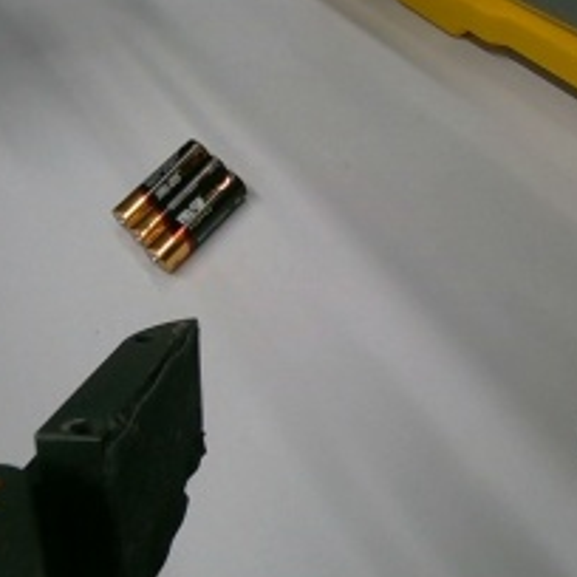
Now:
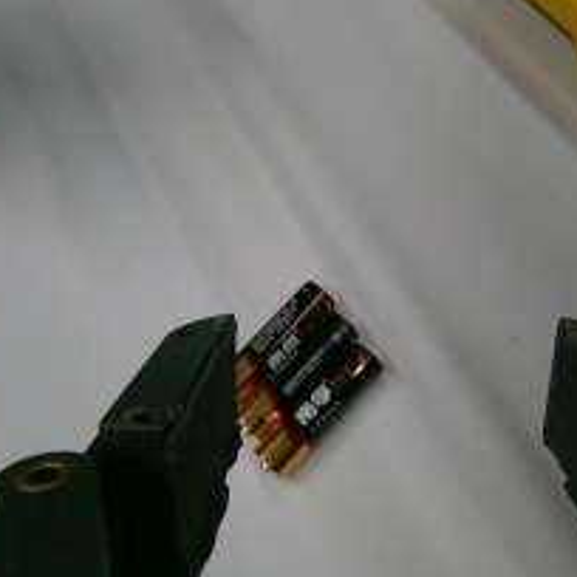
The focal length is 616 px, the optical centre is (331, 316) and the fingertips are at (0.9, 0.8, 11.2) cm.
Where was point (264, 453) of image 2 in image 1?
[154, 251]
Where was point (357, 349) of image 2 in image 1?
[224, 173]
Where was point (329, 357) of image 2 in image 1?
[203, 183]
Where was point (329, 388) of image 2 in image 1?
[203, 199]
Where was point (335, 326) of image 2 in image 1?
[207, 163]
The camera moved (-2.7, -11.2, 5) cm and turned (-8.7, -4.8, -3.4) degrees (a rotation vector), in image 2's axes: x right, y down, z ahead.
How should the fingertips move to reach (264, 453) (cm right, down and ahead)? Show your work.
Match in image 1: (154, 251)
Lens distortion: small
Corrected for the turn = (154, 251) rotated by (8.7, 4.8, 3.4) degrees = (211, 147)
Disparity in y = 147 - 453 = -306 px
Pixels from centre = 147 - 316 = -169 px
Depth = (focal length · move down - pixels from centre · move ahead) / disparity = (616 · (-11.2) - (-169) · 5) / (-306) = (-6899.2 - (-845)) / (-306) = -6054.2 / (-306) = 19.8 cm
Right of the camera = (x - centre x) · depth / focal length = (264 - 331) · 19.8 / 616 = -2.2 cm
Down from the camera = (y - centre y) · depth / focal length = (453 - 316) · 19.8 / 616 = 4.4 cm
Offset = (right, down, depth) - fingertips = (-2.2, 4.4, 19.8) - (0.9, 0.8, 11.2) = (-3.1, 3.6, 8.6) cm
Is that point where the fingertips would close? no
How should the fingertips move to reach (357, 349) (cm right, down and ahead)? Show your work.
Match in image 1: (224, 173)
Lens distortion: small
Corrected for the turn = (224, 173) rotated by (8.7, 4.8, 3.4) degrees = (284, 67)
Disparity in y = 67 - 349 = -282 px
Pixels from centre = 67 - 316 = -249 px
Depth = (focal length · move down - pixels from centre · move ahead) / disparity = (616 · (-11.2) - (-249) · 5) / (-282) = (-6899.2 - (-1245)) / (-282) = -5654.2 / (-282) = 20.1 cm
Right of the camera = (x - centre x) · depth / focal length = (357 - 331) · 20.1 / 616 = 0.8 cm
Down from the camera = (y - centre y) · depth / focal length = (349 - 316) · 20.1 / 616 = 1.1 cm
Offset = (right, down, depth) - fingertips = (0.8, 1.1, 20.1) - (0.9, 0.8, 11.2) = (-0.1, 0.3, 8.9) cm
Is that point where the fingertips would close? no
